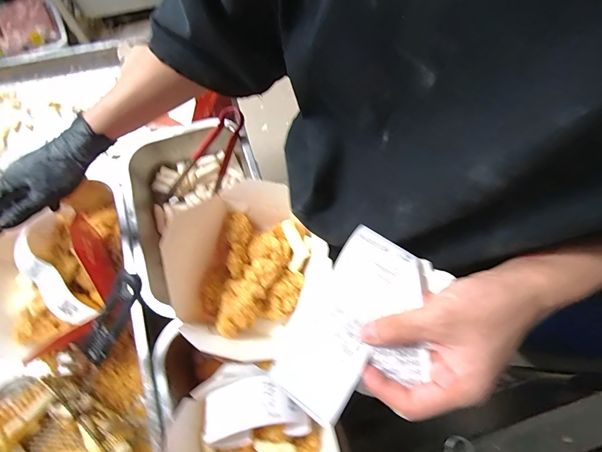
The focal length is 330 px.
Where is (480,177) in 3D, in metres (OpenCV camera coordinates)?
(0.119, -0.032, 0.221)

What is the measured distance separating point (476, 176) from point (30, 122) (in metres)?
0.921

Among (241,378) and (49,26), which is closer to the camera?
(241,378)

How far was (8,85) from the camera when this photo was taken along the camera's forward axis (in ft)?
2.478

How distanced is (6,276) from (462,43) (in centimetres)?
66.0

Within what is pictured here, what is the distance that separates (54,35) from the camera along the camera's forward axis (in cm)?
165.9

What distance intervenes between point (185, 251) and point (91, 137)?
17.3cm

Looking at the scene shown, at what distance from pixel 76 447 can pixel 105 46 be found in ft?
2.601

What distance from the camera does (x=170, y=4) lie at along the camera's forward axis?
1.117 ft

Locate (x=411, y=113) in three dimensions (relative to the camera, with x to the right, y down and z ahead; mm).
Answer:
(82, -84, 247)

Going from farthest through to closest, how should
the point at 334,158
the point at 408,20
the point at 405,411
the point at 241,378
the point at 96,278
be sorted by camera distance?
the point at 96,278, the point at 241,378, the point at 334,158, the point at 405,411, the point at 408,20

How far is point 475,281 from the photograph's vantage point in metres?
0.236

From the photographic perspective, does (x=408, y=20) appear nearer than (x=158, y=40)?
Yes

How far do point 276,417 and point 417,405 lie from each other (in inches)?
9.20

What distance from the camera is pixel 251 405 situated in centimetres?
41.7

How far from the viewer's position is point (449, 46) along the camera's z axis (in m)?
0.194

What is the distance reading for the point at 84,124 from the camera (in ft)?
1.264

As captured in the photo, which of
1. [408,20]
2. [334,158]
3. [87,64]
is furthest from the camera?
[87,64]

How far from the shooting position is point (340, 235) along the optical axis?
1.122 ft

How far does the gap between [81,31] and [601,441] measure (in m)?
2.446

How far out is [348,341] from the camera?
0.822 feet

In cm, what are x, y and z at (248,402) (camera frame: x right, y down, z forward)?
(-6.6, 22.4, 42.1)

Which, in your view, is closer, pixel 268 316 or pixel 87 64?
pixel 268 316
